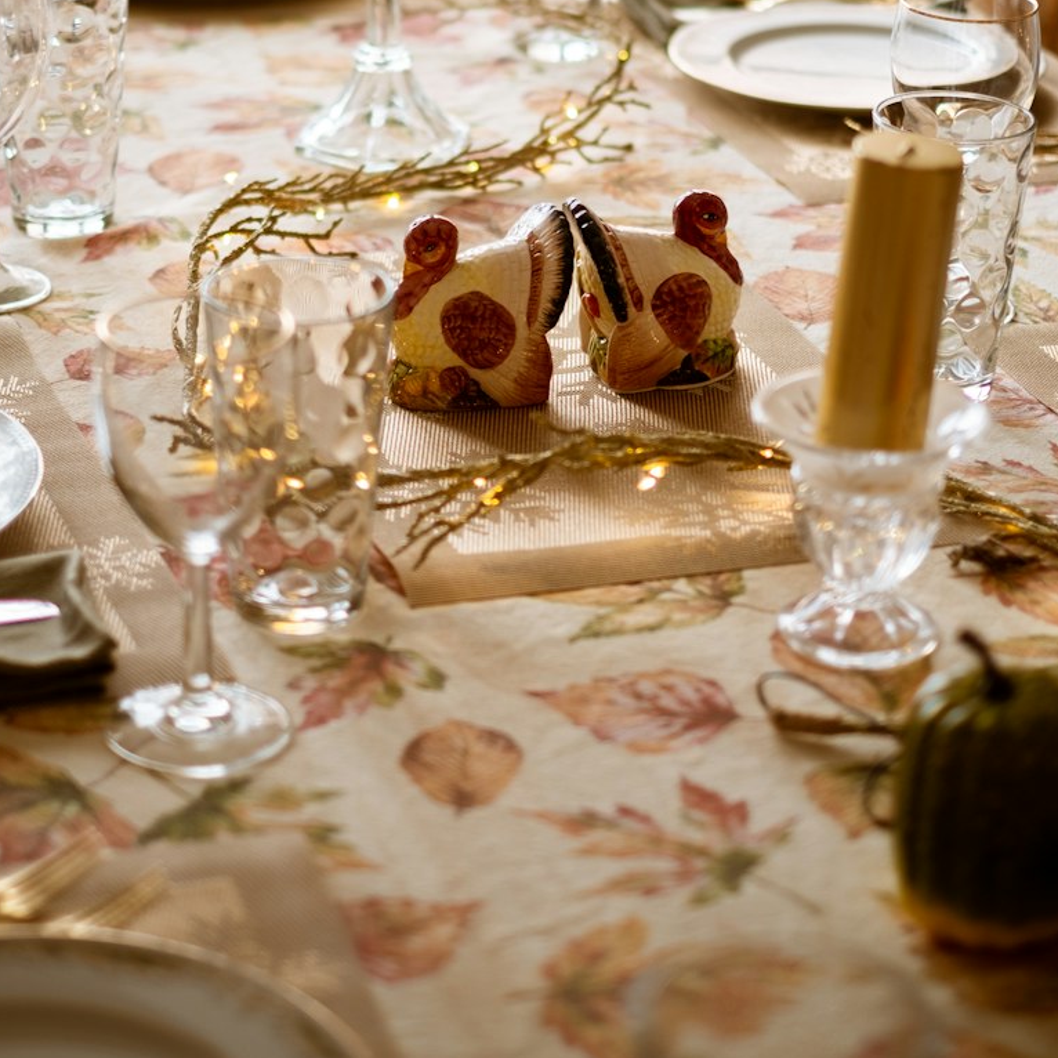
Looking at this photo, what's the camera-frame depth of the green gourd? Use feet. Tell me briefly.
That's 4.2 feet.
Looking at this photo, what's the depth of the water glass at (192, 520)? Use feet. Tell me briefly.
That's 4.6 feet.
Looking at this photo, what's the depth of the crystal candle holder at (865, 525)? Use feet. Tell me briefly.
That's 4.8 feet.
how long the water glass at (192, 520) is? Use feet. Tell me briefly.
I'd put the water glass at (192, 520) at 0.7 feet.
